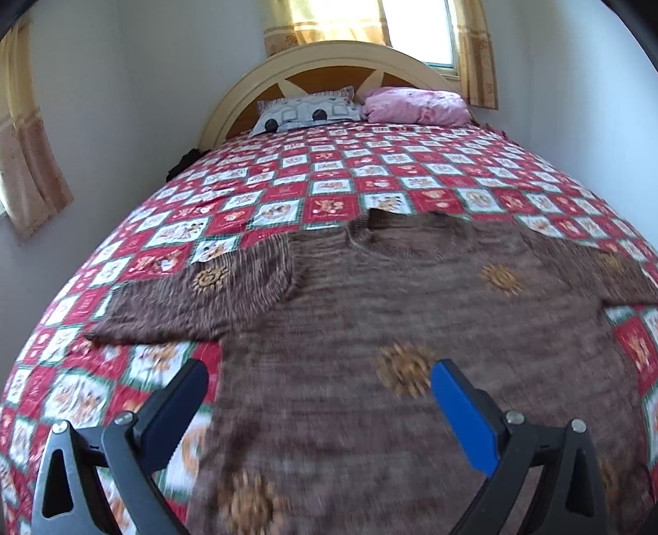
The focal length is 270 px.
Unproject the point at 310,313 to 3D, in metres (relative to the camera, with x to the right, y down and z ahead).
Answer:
(-0.018, 0.044, 0.257)

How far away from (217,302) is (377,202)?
298 millimetres

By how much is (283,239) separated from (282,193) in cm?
18.5

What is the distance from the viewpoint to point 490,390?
0.531ft

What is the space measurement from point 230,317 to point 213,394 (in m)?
0.086

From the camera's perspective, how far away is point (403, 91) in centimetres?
115.6

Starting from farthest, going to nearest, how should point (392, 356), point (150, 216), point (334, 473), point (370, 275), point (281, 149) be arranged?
point (281, 149) > point (150, 216) > point (370, 275) > point (392, 356) > point (334, 473)

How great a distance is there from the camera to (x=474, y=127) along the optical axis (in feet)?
3.634

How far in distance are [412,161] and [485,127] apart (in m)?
1.269

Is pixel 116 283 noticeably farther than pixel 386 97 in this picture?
No

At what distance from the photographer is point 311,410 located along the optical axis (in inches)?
6.95

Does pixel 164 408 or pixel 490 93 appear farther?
pixel 490 93

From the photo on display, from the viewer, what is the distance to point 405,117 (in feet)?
3.679

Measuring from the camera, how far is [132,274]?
368mm

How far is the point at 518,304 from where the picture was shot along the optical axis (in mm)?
219

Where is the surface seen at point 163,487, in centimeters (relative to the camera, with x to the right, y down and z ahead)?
(-12.6, 16.7, 12.0)

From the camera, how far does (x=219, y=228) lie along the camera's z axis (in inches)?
17.32

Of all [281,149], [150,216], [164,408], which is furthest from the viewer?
[281,149]

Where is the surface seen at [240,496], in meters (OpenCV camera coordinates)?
(-0.058, 0.153, 0.121)

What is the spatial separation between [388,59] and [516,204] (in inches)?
54.85

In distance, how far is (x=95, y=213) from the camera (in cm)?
104.7

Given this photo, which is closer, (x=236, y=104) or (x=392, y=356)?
(x=392, y=356)

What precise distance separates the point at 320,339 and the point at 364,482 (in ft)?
0.421
